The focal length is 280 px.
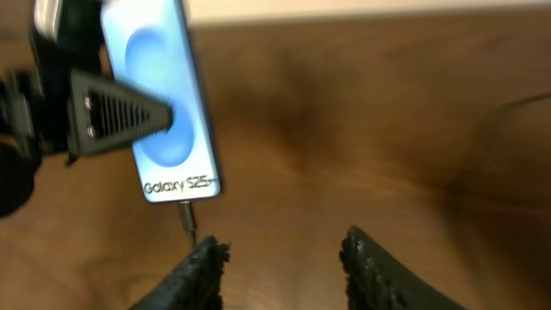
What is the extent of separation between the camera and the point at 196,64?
0.190 meters

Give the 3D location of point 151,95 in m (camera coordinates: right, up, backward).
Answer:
(-0.082, 0.039, -0.187)

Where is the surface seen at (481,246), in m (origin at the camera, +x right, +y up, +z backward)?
(0.237, -0.106, -0.314)

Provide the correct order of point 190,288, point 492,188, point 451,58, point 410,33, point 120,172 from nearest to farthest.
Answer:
1. point 190,288
2. point 492,188
3. point 451,58
4. point 410,33
5. point 120,172

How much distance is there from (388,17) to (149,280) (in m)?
0.601

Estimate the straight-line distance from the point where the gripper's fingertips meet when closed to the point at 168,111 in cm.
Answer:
12.7

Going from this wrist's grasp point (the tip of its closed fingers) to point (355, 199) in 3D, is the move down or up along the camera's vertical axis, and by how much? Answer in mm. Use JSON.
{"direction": "down", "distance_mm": 27}

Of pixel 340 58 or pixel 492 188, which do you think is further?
pixel 340 58

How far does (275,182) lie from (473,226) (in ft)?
0.840

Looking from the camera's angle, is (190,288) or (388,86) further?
(388,86)

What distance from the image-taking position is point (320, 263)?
0.357m

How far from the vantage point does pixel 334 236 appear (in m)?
0.367

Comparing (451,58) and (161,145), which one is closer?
(161,145)

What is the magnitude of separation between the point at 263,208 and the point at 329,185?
0.338ft

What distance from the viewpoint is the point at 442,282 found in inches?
12.18

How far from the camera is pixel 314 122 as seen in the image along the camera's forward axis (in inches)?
17.95

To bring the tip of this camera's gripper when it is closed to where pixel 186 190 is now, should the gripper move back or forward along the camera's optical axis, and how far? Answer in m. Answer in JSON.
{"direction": "forward", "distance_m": 0.104}

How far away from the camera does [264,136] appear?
1.549 ft

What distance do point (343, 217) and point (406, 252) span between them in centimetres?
8.5

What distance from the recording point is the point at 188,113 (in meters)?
0.189

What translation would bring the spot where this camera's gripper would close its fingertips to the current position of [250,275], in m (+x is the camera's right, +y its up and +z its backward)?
(-0.030, -0.129, -0.282)

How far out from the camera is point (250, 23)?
2.036 feet

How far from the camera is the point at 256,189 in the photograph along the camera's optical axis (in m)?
0.432

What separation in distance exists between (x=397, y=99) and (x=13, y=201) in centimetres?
47.5

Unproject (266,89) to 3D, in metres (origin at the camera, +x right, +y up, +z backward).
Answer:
(-0.012, 0.118, -0.518)

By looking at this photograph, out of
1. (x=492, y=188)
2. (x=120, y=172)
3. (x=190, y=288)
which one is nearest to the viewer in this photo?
(x=190, y=288)

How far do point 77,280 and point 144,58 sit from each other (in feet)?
1.463
